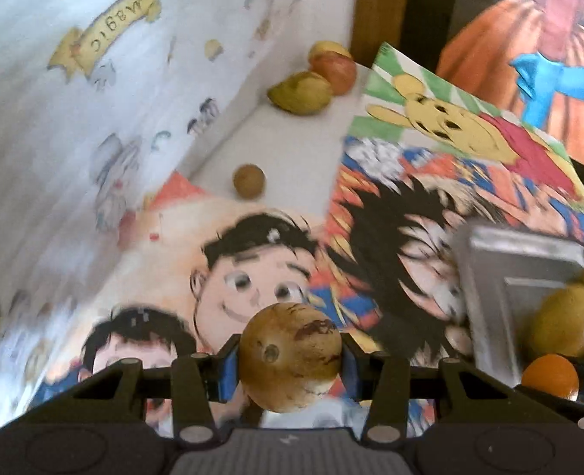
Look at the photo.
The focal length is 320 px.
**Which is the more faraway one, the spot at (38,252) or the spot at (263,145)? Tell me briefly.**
The spot at (263,145) is farther.

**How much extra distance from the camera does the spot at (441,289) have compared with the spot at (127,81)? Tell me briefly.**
By about 89 mm.

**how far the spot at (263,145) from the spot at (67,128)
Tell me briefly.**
Roughly 220 mm.

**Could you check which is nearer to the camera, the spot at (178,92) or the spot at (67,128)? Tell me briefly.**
Closer: the spot at (67,128)

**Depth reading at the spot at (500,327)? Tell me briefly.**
Roughly 190 mm from the viewpoint.

